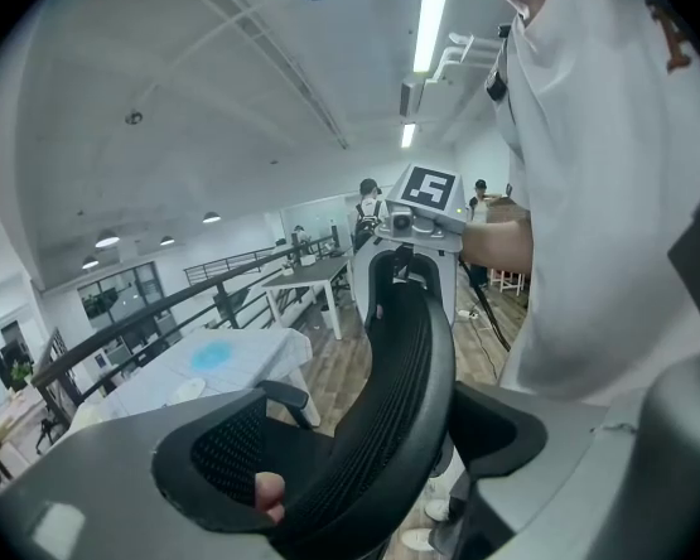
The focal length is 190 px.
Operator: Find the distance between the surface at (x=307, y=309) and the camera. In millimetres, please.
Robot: 3256 millimetres.
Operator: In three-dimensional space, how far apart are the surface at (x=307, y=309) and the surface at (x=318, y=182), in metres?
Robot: 4.199 metres.
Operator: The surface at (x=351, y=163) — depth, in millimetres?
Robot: 5189 millimetres.
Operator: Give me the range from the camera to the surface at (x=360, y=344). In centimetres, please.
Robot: 205.3 centimetres.
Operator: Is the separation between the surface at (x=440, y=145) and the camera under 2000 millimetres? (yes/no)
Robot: No.
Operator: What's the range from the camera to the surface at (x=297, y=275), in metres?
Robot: 2.404 metres.
